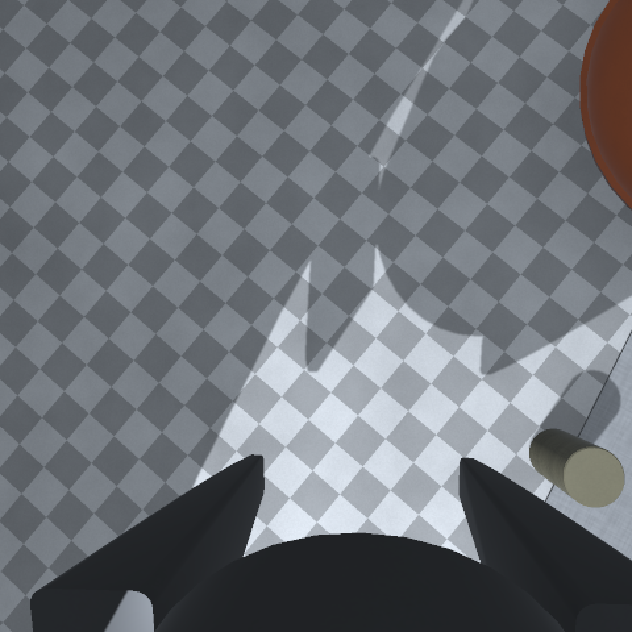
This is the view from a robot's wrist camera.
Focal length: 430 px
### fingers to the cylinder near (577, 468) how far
3.4 inches.

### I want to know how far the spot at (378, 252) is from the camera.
8.5 inches.

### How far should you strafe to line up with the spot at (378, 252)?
0.3 inches right.

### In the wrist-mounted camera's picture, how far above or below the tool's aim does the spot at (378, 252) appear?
3.2 inches up.

